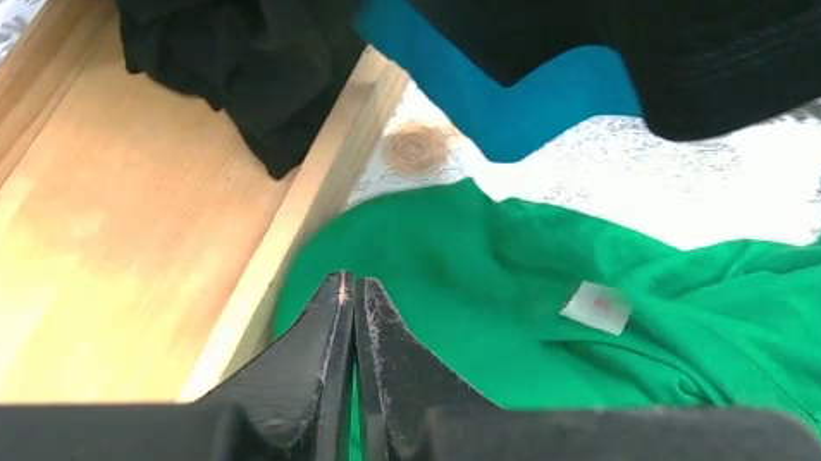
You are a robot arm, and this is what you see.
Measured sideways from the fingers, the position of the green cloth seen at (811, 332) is 0.20 metres to the right.
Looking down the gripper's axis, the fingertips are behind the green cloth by 0.07 metres.
